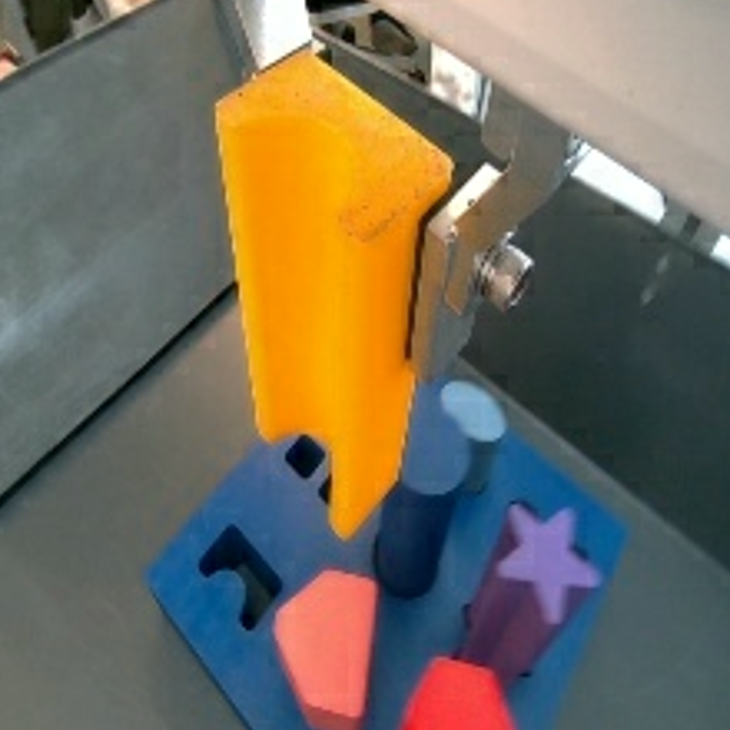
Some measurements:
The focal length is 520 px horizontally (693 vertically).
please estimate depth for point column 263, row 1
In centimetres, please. 12.6 centimetres
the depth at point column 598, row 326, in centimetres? 39.8 centimetres
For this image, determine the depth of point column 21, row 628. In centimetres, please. 34.8 centimetres
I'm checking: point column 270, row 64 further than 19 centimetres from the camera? No
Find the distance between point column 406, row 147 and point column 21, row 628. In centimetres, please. 38.4 centimetres
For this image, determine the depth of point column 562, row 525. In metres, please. 0.242 metres
